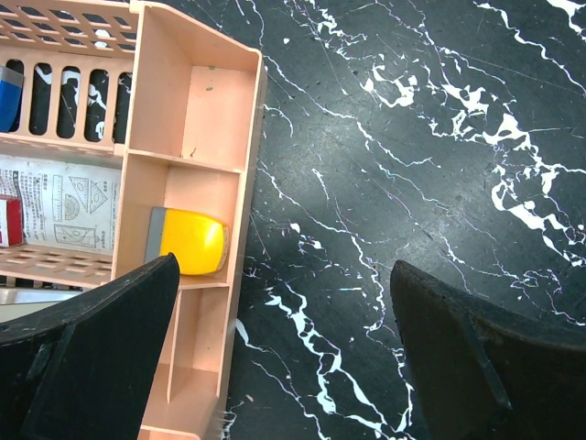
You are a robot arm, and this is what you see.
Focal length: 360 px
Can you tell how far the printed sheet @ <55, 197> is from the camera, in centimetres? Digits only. 27.5
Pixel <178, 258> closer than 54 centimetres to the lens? Yes.
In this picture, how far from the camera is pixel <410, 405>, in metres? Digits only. 0.291
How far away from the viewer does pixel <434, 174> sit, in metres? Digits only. 0.280
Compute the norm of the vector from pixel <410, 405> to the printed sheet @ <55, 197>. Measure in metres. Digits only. 0.327
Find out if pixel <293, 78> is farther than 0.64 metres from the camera No.
